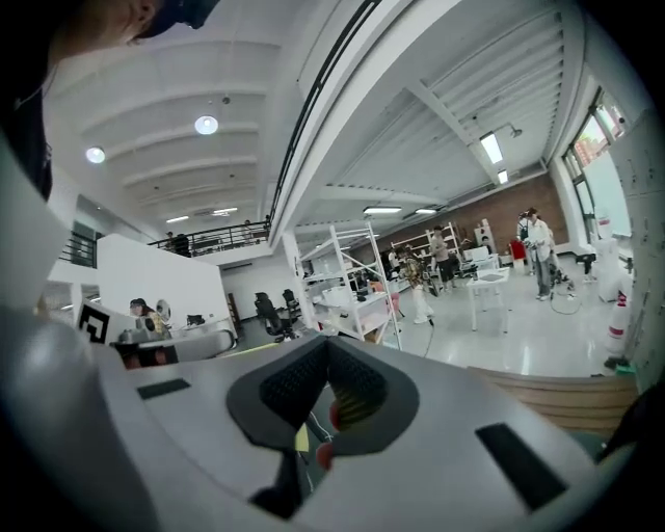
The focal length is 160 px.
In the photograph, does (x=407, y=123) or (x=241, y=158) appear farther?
(x=241, y=158)

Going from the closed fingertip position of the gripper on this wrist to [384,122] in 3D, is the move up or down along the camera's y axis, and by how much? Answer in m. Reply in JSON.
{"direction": "up", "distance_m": 1.613}

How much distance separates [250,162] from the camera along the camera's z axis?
5362mm

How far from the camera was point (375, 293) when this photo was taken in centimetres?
205.1

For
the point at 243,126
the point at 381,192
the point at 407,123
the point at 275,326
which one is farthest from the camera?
the point at 243,126

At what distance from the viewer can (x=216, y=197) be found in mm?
6683

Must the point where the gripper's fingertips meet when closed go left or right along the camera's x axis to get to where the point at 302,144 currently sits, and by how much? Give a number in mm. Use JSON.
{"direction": "left", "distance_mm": 317}

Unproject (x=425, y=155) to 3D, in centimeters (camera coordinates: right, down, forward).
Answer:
(158.7, -172.8, 208.2)

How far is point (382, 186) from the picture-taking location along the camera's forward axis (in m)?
3.062

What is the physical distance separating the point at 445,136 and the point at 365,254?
587.3 centimetres

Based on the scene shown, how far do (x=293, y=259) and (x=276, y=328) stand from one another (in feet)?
5.231

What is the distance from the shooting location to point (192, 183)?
198.36 inches

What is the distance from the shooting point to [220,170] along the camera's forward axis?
5204mm

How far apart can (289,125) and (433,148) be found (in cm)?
363.6

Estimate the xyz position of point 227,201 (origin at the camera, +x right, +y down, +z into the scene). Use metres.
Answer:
(-5.583, -3.147, 7.299)

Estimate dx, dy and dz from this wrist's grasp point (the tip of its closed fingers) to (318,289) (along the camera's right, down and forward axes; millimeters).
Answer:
(-198, 477, 2587)

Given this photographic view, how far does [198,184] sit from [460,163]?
9047mm

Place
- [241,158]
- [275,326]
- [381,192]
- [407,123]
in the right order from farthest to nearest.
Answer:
1. [241,158]
2. [381,192]
3. [275,326]
4. [407,123]

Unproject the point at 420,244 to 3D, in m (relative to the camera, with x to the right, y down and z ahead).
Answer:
(3.686, -0.590, 5.864)

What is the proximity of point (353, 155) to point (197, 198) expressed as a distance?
819.8 cm

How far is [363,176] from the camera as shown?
2.518 m

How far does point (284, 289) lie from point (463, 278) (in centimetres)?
705.5

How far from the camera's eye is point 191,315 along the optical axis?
2951 millimetres

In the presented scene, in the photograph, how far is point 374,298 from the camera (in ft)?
6.255

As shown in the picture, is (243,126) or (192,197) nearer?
(243,126)

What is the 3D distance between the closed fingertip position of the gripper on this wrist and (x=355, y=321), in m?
1.784
